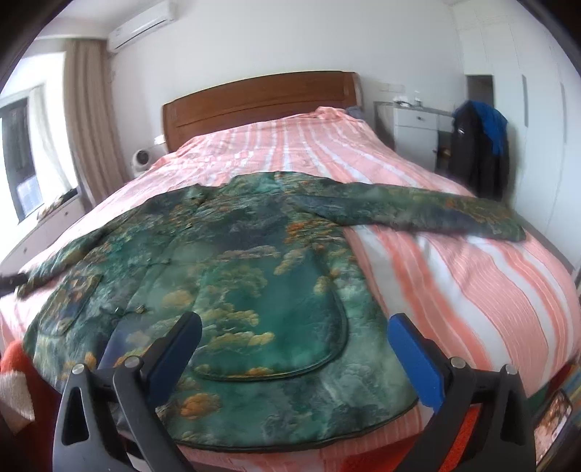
Question: Along the viewing direction, how far away is point (324, 267)? Reply in plain English.
Answer: Point (324, 267) lies at roughly 225 mm from the camera.

Question: Point (343, 147) from point (273, 216), distance? Reply in plain English.
Answer: The straight-line distance between point (343, 147) and point (273, 216) is 876 mm.

Question: Taking depth into account, what's the distance between point (324, 267) and point (222, 110)? Reply in plain English.
Answer: As the crow flies, point (324, 267) to point (222, 110) is 2178 mm.

Question: What's the camera's distance to point (162, 118)? Reply in plain English.
Answer: The range from the camera to point (162, 118) is 1797 mm.

Question: I'd like the distance from the camera to point (336, 196). Reply in plain English.
Answer: The depth of point (336, 196) is 353 mm.

Question: How far off is point (222, 110) from whoever took this picture? Reply in plain English.
Answer: The camera is separated from point (222, 110) by 1786 mm.

